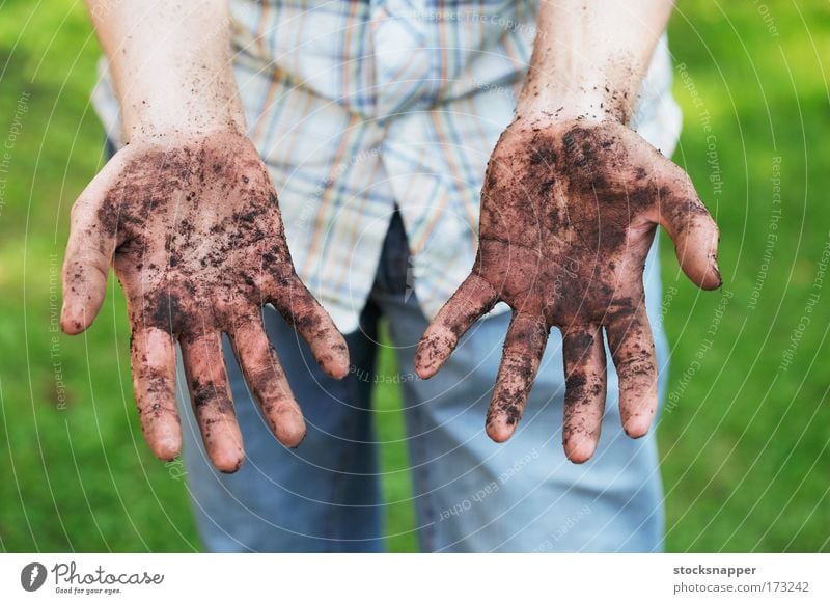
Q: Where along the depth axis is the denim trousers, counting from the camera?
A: 1128 mm
